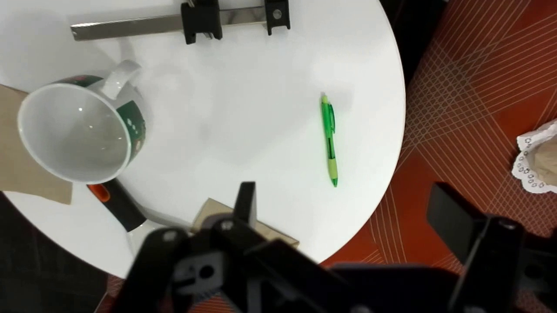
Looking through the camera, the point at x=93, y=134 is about 41.8 centimeters away.
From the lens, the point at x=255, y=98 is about 41.9 centimeters away.
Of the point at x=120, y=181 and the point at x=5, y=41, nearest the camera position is the point at x=5, y=41.
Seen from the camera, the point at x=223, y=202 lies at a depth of 49.2 centimeters.
